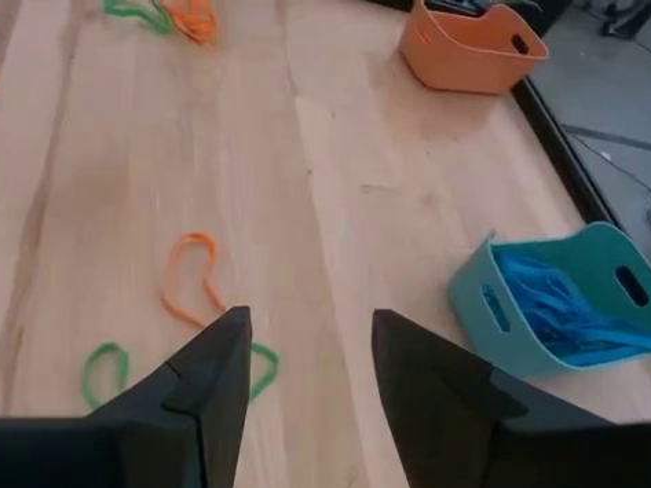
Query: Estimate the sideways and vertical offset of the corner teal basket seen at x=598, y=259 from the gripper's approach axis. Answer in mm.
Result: 255 to the right; 80 down
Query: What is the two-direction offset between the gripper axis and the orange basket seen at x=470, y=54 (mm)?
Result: 190 to the right; 83 up
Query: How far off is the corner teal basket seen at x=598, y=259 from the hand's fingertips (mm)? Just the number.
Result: 360
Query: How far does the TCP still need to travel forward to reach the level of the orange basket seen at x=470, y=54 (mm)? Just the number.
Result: 399
